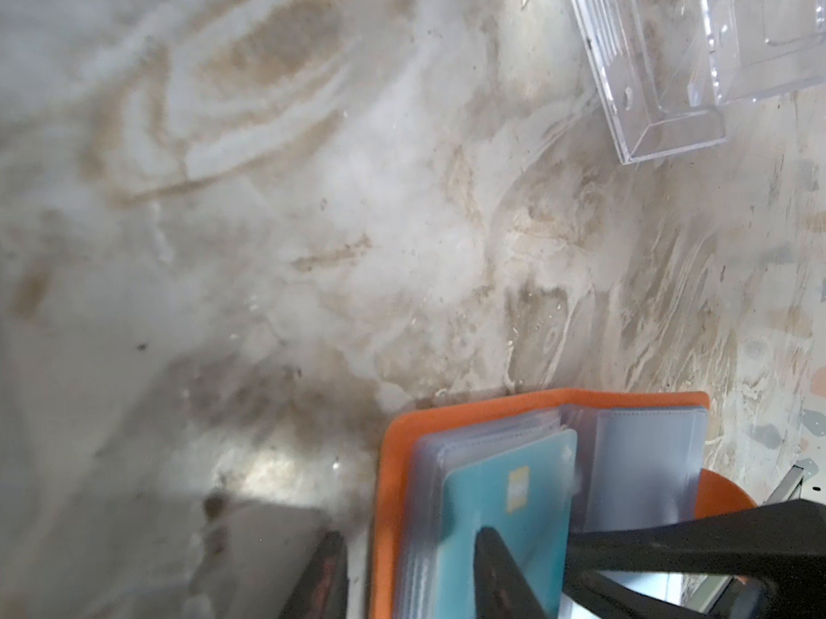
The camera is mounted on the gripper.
The vertical component of the orange card holder @ 388,474's offset from the gripper axis, in the wrist image, is 0.010 metres up.
To bring the tool in line with the teal credit card @ 504,508, nudge it right.
The distance from the camera to the teal credit card @ 504,508 comes out to 0.114 metres.
Looking down the gripper's axis, the fingertips are behind the orange card holder @ 388,474 by 0.014 metres.
